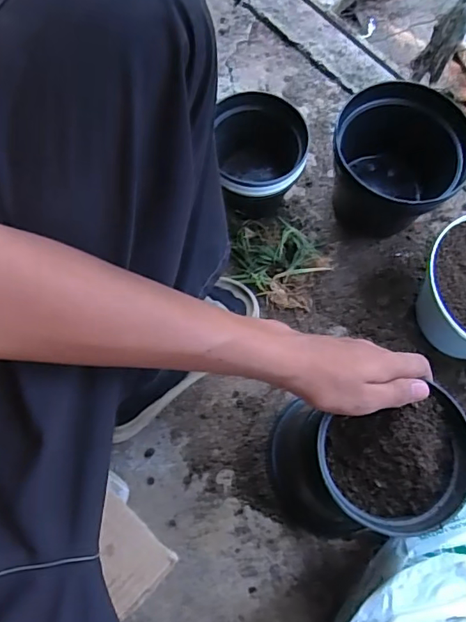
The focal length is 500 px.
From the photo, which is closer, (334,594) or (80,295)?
(80,295)

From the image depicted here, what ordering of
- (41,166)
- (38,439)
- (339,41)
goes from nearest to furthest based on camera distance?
(41,166) < (38,439) < (339,41)

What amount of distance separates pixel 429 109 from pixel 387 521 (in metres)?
0.496

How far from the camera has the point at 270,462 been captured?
60.2 centimetres

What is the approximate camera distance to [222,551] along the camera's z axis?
593mm

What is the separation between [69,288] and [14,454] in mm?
125

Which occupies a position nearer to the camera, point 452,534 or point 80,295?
point 80,295

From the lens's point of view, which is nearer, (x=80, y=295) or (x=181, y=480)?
(x=80, y=295)

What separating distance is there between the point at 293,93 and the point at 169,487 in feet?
2.002

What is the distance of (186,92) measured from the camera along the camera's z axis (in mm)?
277

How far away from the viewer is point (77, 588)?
0.331 meters

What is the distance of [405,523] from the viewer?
1.363 feet

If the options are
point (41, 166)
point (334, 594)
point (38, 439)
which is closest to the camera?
point (41, 166)

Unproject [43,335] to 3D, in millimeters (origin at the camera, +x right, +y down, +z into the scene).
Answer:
(-99, 13, 269)

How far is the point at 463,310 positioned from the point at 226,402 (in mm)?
305

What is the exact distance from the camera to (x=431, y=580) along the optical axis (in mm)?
428

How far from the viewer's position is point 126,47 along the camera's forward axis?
23.9cm

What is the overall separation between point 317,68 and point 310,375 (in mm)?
601

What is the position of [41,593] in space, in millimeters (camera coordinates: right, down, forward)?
(-121, 179, 323)

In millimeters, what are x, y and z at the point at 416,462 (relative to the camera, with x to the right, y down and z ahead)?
(151, 125, 407)

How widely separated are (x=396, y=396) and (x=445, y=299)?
0.659 feet

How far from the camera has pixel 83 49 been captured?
0.237m

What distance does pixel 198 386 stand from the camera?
0.654m
